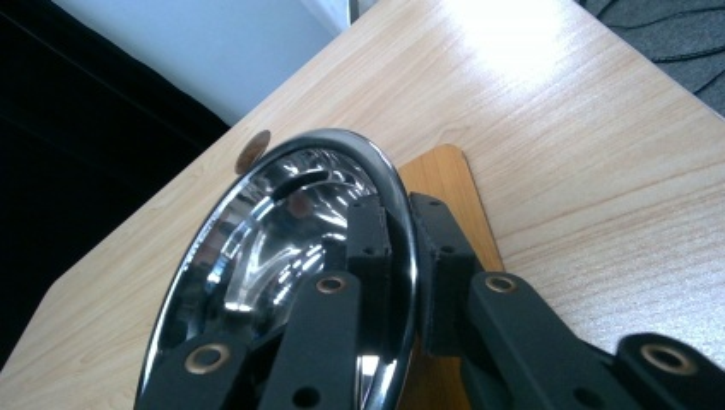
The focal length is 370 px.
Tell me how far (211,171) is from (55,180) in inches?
47.37

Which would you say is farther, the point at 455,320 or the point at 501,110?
the point at 501,110

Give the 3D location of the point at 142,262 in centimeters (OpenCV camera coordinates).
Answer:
(-22.8, 6.0, 38.5)

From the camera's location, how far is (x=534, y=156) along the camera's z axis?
149 millimetres

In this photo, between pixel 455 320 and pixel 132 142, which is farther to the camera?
pixel 132 142

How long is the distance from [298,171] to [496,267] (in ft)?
0.330

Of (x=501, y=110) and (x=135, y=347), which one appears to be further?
(x=135, y=347)

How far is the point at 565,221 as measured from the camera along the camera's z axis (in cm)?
12.9

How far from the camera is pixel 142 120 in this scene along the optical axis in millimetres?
1362

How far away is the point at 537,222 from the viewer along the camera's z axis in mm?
134

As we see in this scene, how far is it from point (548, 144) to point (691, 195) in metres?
0.050

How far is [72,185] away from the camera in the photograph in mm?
1261

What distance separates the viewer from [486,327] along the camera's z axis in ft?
0.208

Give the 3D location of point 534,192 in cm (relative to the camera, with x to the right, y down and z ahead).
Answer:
(6.6, -0.5, 14.1)

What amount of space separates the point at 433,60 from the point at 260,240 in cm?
14.8

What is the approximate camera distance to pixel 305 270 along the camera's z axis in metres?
0.175

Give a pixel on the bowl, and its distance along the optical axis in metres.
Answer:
[282,248], 0.186 metres

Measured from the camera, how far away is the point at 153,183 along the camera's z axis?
1.437 m
